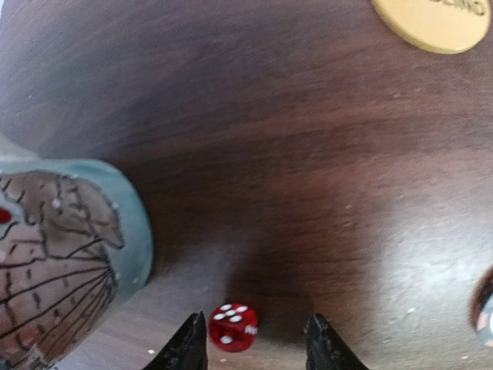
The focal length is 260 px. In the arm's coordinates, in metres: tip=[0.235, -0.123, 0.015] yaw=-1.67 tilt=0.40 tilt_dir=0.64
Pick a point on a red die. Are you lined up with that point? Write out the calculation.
Red die: pixel (233, 324)
Going straight down, the gripper lands at: (255, 326)
Error right in the picture ≈ -0.008 m
Error up in the picture ≈ 0.002 m
Picture right, in the arm's axes = (cos(yaw), sin(yaw)) = (cos(-1.67), sin(-1.67)) = (-0.099, -0.995)
Picture up, in the arm's axes = (-sin(yaw), cos(yaw)) = (0.995, -0.099)
Move = error right · picture right + error up · picture up = -0.008 · (-0.099, -0.995) + 0.002 · (0.995, -0.099) = (0.003, 0.008) m
Goal = tip + move = (0.235, -0.123) + (0.003, 0.008) = (0.238, -0.115) m
Length of the move = √(0.003² + 0.008²) = 0.009 m
Lined up (within 0.02 m)? 0.009 < 0.02, so yes
